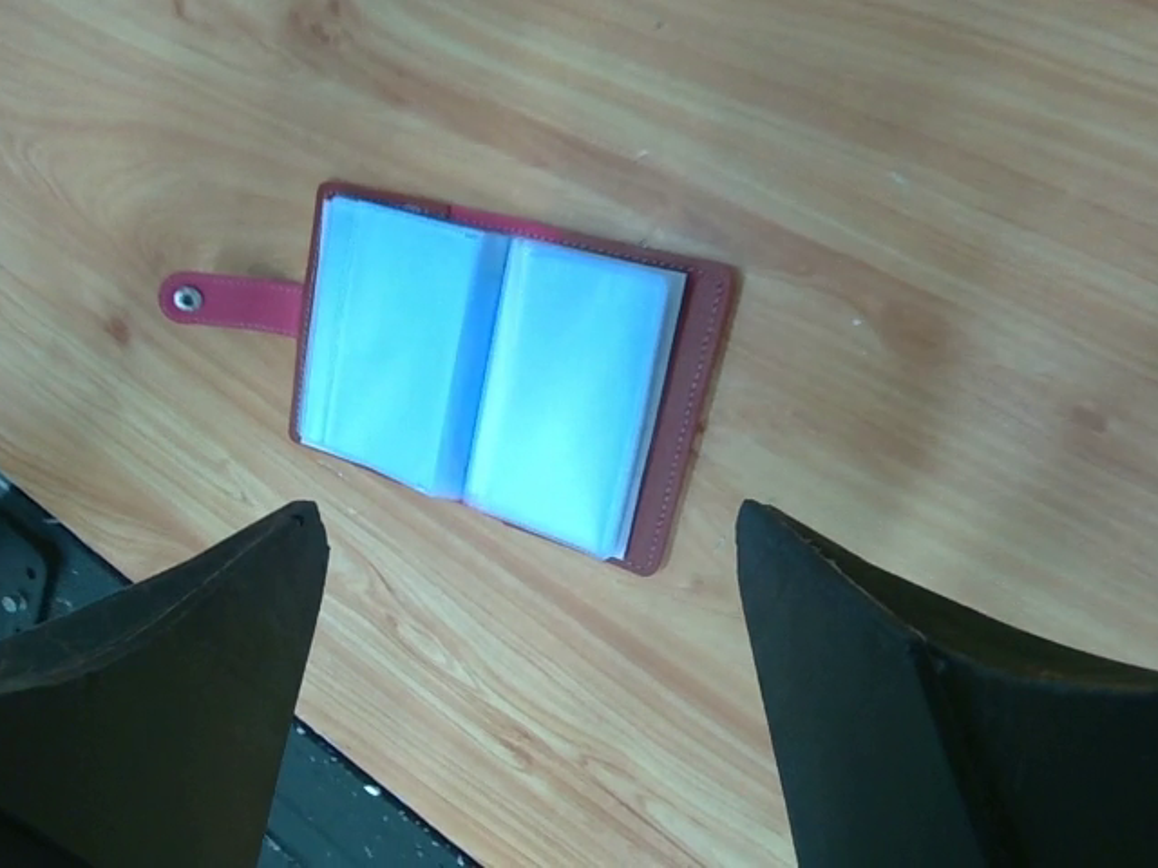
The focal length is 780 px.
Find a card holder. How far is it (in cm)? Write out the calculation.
Location: (534, 384)
Opposite edges: (398, 480), (471, 209)
Size in the image = √((471 − 398)² + (480 − 209)²) = 281 px
Real size ≈ 10.1 cm
Distance = focal length × real size / size in the image = 780 × 10.1 / 281 = 28.0 cm
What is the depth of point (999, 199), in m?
0.203
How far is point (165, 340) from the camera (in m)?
0.343
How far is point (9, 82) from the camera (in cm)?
35.9
